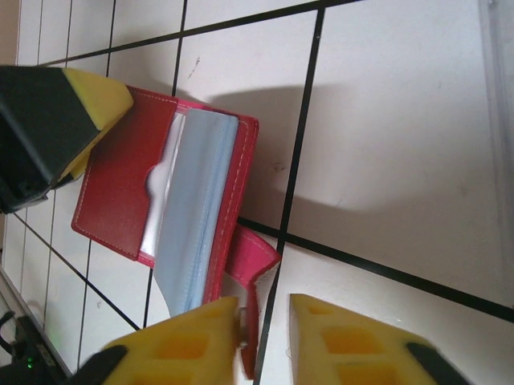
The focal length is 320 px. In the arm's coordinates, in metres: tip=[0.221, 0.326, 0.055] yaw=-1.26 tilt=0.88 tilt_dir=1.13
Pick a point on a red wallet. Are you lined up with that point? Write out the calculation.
Red wallet: pixel (111, 212)
Spot straight below the gripper: (335, 288)
Offset right in the picture ≈ -0.126 m
Offset up in the picture ≈ 0.035 m
Picture right, in the arm's axes = (cos(yaw), sin(yaw)) = (cos(-1.26), sin(-1.26)) = (0.306, -0.952)
Picture up, in the arm's axes = (-sin(yaw), cos(yaw)) = (0.952, 0.306)
Move = offset right × picture right + offset up × picture up = -0.126 × (0.306, -0.952) + 0.035 × (0.952, 0.306) = (-0.005, 0.131) m
Goal = tip + move = (0.221, 0.326) + (-0.005, 0.131) = (0.216, 0.457) m
Distance to move = √((-0.005)² + 0.131²) = 0.131 m
Lined up (within 0.02 m)? 0.131 ≥ 0.02, so no
